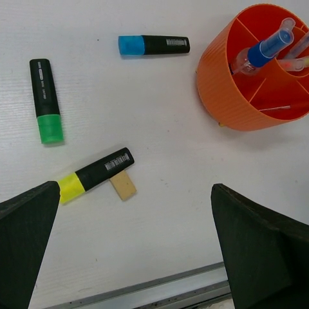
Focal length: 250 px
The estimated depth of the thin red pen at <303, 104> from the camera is 31.9 centimeters.
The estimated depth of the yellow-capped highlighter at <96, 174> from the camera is 30.1 centimeters.
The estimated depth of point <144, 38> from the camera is 34.3 centimeters.
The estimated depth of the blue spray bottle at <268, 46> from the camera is 25.0 centimeters.
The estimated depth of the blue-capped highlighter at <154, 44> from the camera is 34.6 centimeters.
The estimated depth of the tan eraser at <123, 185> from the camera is 31.5 centimeters.
